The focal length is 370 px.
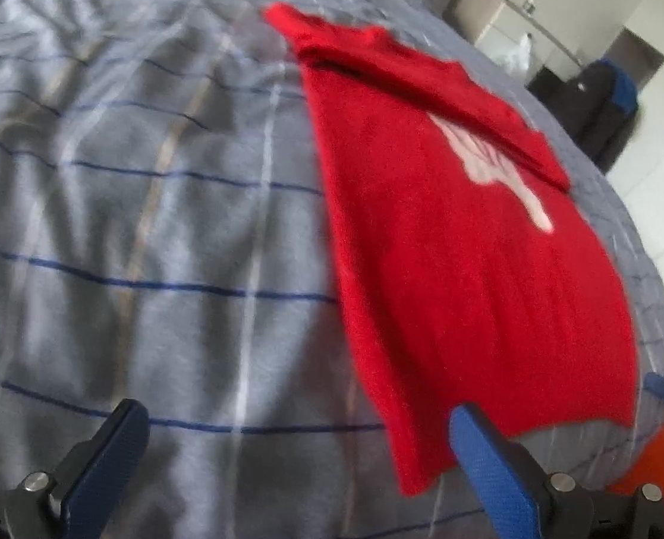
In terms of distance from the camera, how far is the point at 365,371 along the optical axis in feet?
0.445

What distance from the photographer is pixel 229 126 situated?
0.181m

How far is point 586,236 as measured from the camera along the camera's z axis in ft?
1.068

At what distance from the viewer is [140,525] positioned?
0.089 m

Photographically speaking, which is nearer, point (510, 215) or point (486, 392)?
point (486, 392)

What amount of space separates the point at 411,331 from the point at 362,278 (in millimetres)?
30

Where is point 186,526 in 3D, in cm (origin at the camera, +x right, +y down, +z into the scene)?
(-4.9, 8.8, 9.6)

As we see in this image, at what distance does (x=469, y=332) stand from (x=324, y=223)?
0.083m

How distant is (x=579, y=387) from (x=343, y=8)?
612 mm

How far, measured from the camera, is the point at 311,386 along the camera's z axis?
131 mm

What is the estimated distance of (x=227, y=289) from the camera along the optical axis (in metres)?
0.130

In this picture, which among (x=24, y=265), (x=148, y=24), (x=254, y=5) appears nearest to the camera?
(x=24, y=265)

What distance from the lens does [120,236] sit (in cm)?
12.1

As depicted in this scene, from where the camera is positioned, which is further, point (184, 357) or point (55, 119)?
point (55, 119)

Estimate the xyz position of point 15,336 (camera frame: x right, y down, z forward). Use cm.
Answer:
(-10.6, 2.0, 8.9)

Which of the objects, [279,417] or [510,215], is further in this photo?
[510,215]

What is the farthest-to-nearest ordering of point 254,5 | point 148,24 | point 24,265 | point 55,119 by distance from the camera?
point 254,5 → point 148,24 → point 55,119 → point 24,265

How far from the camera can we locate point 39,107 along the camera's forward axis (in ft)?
0.443

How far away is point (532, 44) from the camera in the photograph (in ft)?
4.404

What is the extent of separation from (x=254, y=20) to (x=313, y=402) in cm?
35.9

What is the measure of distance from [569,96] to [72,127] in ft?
6.738

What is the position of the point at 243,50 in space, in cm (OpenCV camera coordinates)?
(-6.4, -17.2, 24.5)
